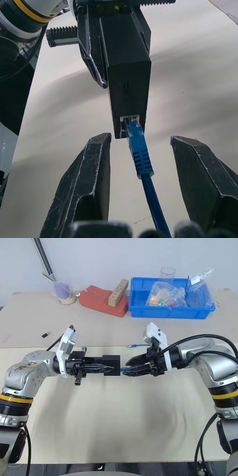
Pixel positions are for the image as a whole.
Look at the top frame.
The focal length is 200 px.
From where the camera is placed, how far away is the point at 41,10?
0.220 meters

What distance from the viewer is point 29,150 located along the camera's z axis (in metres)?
0.281

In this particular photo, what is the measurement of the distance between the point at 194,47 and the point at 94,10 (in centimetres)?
22.3

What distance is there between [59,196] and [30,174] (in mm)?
221

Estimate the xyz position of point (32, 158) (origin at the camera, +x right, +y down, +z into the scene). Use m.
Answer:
(-0.117, 0.054, 0.270)

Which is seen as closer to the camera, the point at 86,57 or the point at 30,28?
the point at 86,57

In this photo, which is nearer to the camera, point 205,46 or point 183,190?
point 183,190

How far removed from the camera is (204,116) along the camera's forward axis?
22.0 centimetres

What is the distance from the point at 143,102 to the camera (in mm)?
106

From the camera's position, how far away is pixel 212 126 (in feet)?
0.688

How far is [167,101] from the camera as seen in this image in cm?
25.0

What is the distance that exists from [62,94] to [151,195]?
27.9 cm

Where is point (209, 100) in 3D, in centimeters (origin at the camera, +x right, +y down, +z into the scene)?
(10.9, -2.2, 23.2)

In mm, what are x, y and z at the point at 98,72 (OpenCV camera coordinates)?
(-11, -25, 106)

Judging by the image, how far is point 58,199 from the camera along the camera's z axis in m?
0.061

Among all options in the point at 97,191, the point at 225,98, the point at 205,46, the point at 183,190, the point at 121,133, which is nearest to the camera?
the point at 97,191

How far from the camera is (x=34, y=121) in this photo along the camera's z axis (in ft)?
1.028

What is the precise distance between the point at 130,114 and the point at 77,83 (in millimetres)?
242

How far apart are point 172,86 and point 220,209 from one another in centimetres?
21.7

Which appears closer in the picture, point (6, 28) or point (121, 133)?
point (121, 133)

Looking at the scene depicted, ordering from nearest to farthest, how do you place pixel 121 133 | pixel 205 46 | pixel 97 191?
1. pixel 97 191
2. pixel 121 133
3. pixel 205 46

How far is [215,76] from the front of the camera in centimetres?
25.1

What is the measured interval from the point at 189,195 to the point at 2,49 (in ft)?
0.901
